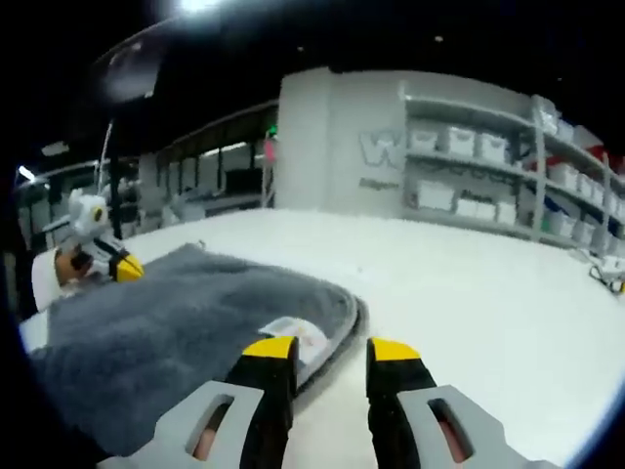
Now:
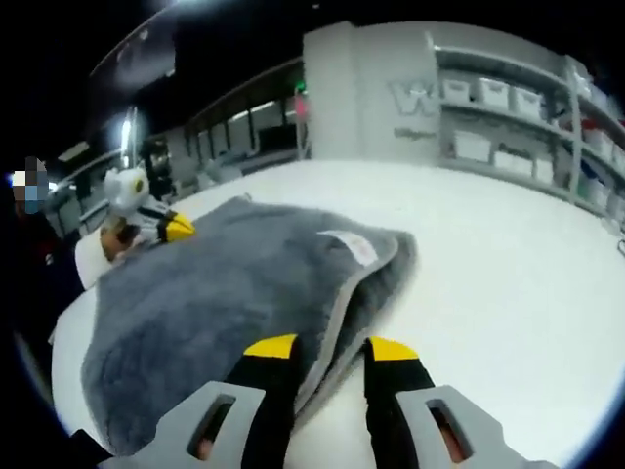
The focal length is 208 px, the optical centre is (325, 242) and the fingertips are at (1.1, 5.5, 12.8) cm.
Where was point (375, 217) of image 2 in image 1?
[333, 276]
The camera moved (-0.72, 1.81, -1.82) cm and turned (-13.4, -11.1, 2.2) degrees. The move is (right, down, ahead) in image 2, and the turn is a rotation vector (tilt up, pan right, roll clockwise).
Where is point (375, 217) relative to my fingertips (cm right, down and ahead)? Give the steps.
Match in image 1: (333, 276)
Lens distortion: too large to triangulate
Depth ≈ 31.2 cm
Right of the camera ≈ 7.7 cm
Down from the camera ≈ -3.8 cm
Offset = (right, down, depth) - fingertips = (7.7, -3.8, 31.2) - (1.1, 5.5, 12.8) = (6.6, -9.3, 18.4) cm
Between the fingers? no
